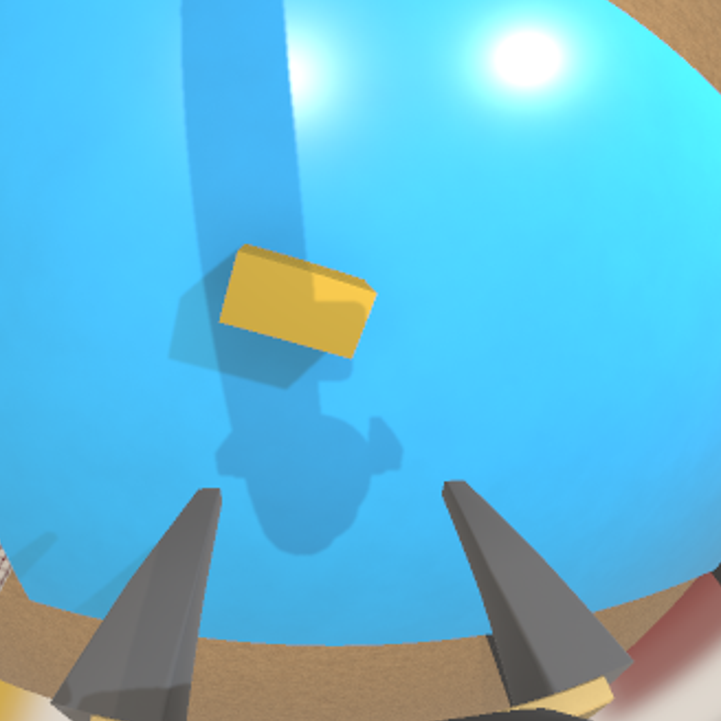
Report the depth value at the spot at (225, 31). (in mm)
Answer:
148
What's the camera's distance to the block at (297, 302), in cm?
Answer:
17.8
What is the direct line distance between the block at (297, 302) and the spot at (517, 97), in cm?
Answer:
17.0
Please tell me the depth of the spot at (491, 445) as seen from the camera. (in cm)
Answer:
27.1
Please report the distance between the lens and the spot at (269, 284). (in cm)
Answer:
17.3
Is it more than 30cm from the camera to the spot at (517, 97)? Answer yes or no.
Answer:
No.
